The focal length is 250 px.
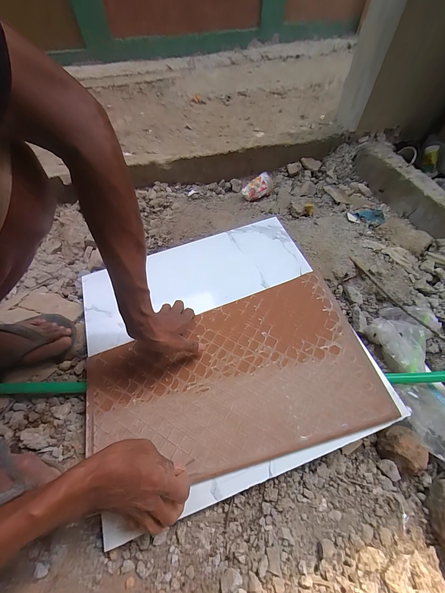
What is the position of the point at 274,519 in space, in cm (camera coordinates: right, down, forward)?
(7.8, 33.5, 37.9)

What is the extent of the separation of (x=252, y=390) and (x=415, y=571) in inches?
12.80

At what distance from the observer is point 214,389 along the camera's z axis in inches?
17.14

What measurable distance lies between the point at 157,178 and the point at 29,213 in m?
0.586

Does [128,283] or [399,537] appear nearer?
[128,283]

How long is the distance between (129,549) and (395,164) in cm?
108.2

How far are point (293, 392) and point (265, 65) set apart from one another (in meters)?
2.181

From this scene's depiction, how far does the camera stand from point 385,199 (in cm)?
81.3

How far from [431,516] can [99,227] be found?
2.225 feet

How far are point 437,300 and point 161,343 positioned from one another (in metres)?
0.651

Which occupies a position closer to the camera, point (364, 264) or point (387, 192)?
point (364, 264)

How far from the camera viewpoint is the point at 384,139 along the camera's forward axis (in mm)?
872

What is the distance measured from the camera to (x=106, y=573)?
35.2cm

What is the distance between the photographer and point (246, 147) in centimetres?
80.9

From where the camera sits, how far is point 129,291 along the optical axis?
1.101 feet

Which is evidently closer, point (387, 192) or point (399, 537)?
point (399, 537)

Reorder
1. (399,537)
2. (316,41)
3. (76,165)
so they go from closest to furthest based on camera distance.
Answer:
(76,165)
(399,537)
(316,41)

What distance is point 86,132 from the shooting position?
0.790ft

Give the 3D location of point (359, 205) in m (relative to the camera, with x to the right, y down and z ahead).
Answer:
(0.430, -0.287, 0.791)

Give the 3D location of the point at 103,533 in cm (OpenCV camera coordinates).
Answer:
(-17.0, 34.0, 36.2)

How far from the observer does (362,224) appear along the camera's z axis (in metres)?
0.727

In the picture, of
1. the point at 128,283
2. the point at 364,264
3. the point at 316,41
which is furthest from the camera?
the point at 316,41

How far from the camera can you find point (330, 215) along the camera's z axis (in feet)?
2.534
